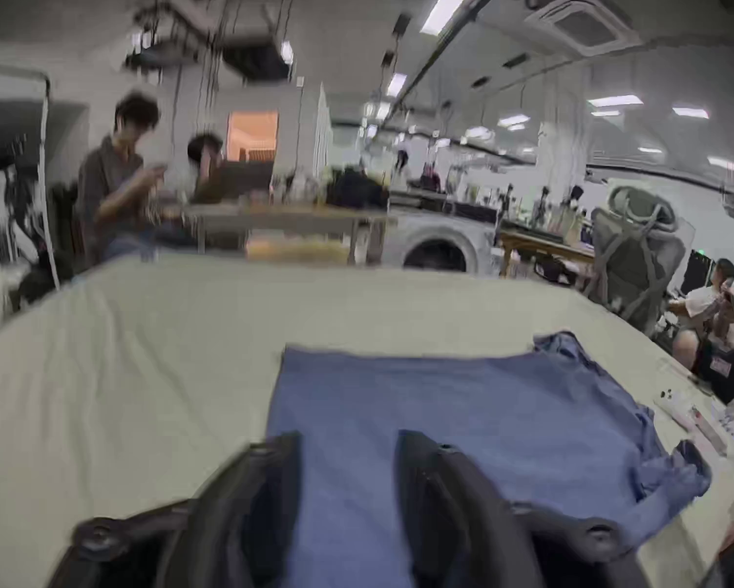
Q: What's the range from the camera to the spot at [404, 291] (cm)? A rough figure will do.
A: 80 centimeters, roughly.
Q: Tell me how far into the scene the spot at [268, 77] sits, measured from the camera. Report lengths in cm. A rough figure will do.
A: Estimated at 439 centimeters.
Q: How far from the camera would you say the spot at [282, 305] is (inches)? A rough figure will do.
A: Roughly 24 inches from the viewpoint.
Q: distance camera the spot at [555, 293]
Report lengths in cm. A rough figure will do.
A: Roughly 108 centimeters from the viewpoint.
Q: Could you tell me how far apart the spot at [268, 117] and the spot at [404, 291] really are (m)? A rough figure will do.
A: The distance is about 6.01 meters.
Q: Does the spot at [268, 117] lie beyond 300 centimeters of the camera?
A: yes
